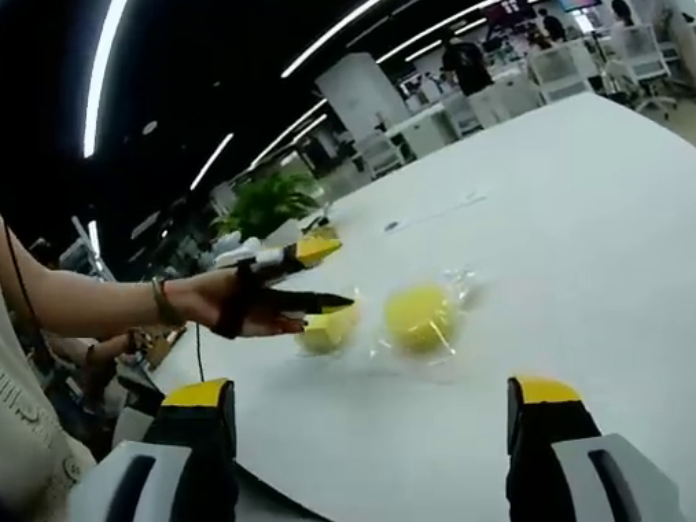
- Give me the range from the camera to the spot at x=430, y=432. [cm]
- about 22.9 cm
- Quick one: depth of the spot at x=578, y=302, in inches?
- about 8.7 in
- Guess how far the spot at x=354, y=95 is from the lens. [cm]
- about 512.8 cm
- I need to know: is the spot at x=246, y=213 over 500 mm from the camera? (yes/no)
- yes
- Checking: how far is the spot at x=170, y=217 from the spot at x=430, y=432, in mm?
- about 6346 mm
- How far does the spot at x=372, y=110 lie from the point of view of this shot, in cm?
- about 522.4 cm
